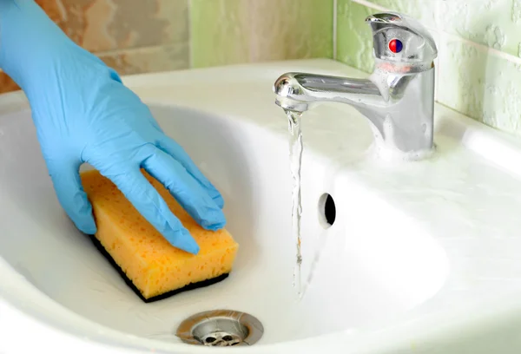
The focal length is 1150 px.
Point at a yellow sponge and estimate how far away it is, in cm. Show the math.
Location: (150, 245)
Opposite edges: (82, 184), (218, 281)
Apparent size = √((218 - 82)² + (281 - 184)²) = 167 px
Real size ≈ 11.7 cm
Depth = focal length · real size / apparent size = 1150 · 11.7 / 167 = 80.6 cm
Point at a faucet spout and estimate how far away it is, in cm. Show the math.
Location: (381, 89)
Opposite edges: (273, 91), (433, 86)
Apparent size = √((433 - 273)² + (91 - 86)²) = 160 px
Real size ≈ 10.6 cm
Depth = focal length · real size / apparent size = 1150 · 10.6 / 160 = 76.2 cm
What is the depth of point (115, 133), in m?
0.806
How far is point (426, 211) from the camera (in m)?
0.720
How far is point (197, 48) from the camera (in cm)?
100.9
